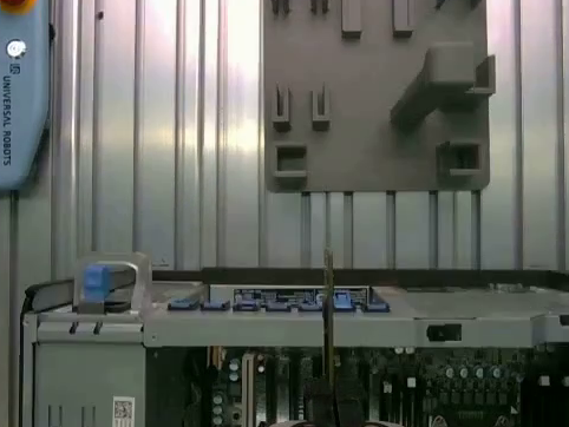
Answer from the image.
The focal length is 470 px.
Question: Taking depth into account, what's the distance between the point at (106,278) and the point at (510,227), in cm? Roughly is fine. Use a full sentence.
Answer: Between the point at (106,278) and the point at (510,227), the distance is 35cm.

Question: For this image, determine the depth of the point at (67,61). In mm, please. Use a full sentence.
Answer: Along the camera's viewing axis, the point at (67,61) is 455mm out.

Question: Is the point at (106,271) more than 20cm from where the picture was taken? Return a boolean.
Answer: true

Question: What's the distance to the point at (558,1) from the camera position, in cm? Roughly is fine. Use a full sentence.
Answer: Seen from the camera, the point at (558,1) lies at a depth of 43cm.

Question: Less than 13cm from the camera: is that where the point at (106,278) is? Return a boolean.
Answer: false

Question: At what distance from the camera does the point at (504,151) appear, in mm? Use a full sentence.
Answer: The point at (504,151) sits 430mm from the camera.

